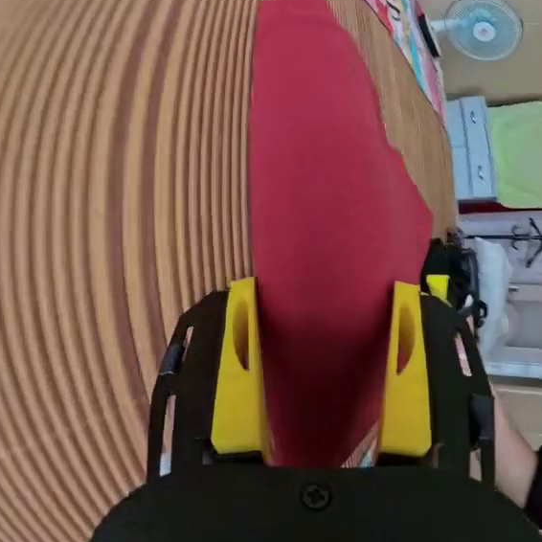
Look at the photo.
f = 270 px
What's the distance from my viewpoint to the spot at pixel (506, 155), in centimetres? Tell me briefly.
The spot at pixel (506, 155) appears at a camera distance of 137.2 centimetres.
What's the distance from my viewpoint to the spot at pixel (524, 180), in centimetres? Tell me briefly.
The spot at pixel (524, 180) appears at a camera distance of 131.1 centimetres.
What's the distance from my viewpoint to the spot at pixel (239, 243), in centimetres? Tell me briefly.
The spot at pixel (239, 243) appears at a camera distance of 15.4 centimetres.
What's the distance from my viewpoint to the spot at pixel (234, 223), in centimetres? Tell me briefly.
The spot at pixel (234, 223) appears at a camera distance of 15.1 centimetres.
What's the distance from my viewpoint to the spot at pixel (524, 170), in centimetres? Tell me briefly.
The spot at pixel (524, 170) appears at a camera distance of 129.8 centimetres.
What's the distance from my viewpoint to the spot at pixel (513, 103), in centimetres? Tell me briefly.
The spot at pixel (513, 103) appears at a camera distance of 126.9 centimetres.
